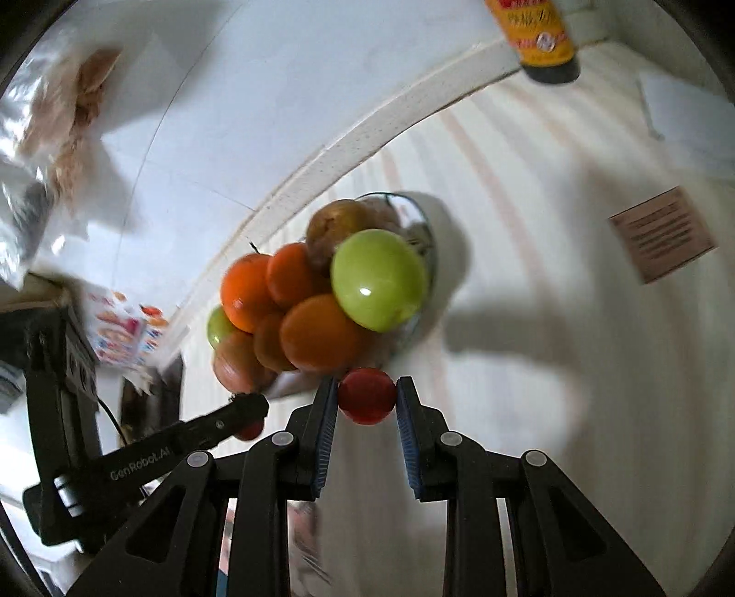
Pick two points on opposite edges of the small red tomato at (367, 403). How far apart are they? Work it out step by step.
Physical size ≈ 2.6 cm
Edges: (367, 368), (367, 424)
Size in the image = 424 - 368 = 56 px
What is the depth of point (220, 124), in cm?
23.5
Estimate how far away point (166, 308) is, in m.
0.56
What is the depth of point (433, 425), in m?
0.08
